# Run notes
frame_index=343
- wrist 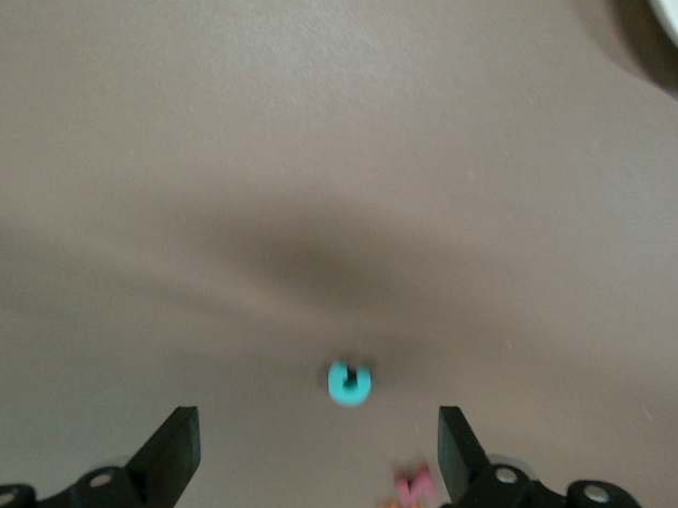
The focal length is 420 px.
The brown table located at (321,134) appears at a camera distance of 21 centimetres.
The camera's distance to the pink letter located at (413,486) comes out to 27 centimetres.
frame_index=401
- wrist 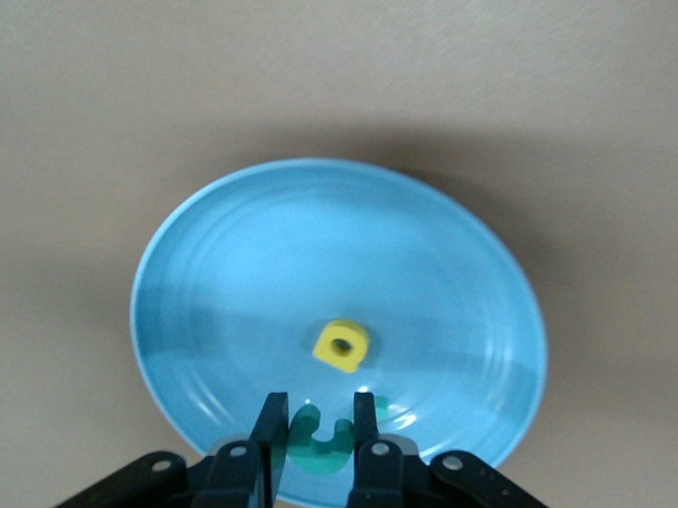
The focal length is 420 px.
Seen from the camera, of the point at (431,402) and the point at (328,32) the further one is the point at (431,402).
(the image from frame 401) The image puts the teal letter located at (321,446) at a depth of 14 centimetres.
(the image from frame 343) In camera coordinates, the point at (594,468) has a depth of 28 centimetres.
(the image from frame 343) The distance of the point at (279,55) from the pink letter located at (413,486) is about 27 centimetres.
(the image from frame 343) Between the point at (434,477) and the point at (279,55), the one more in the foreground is the point at (279,55).
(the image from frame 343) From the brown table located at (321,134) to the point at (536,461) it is 25 centimetres.
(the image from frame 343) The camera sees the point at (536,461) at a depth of 28 centimetres.
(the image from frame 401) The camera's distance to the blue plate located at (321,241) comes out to 20 centimetres.
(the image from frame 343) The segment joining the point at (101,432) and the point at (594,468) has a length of 32 centimetres.
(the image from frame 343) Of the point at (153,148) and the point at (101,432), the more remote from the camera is the point at (101,432).
